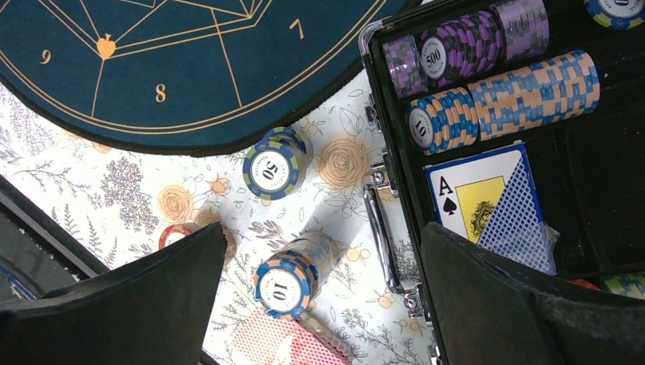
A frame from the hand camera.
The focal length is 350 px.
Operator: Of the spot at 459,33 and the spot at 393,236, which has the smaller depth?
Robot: spot at 459,33
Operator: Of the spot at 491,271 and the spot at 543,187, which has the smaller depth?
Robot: spot at 491,271
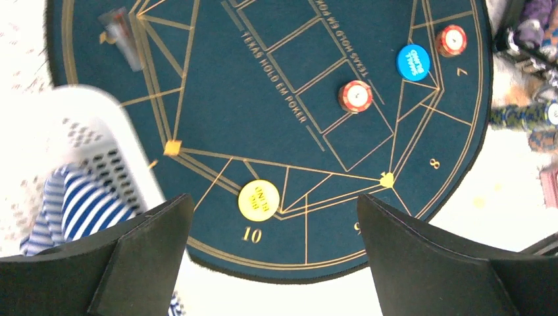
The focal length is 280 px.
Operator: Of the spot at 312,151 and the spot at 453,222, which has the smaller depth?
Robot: spot at 312,151
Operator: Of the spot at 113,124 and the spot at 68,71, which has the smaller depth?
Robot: spot at 113,124
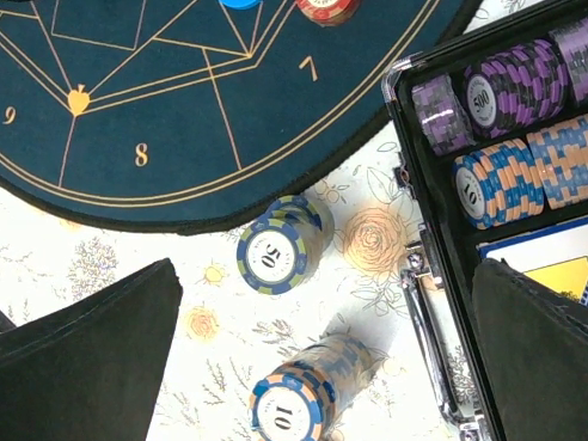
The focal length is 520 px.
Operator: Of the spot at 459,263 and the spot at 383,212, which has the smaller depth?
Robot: spot at 459,263
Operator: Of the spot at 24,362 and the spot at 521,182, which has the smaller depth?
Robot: spot at 24,362
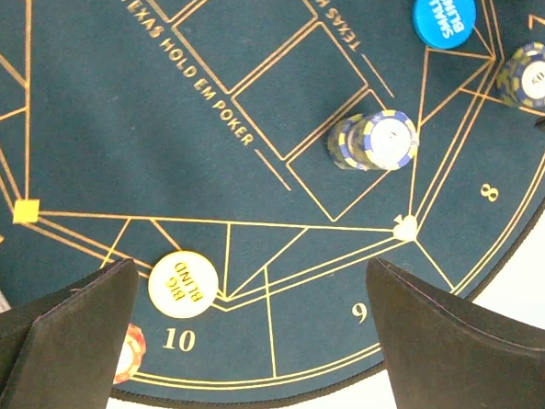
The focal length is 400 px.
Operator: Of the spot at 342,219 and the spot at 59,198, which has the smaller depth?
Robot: spot at 59,198
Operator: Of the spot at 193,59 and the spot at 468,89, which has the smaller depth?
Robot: spot at 193,59
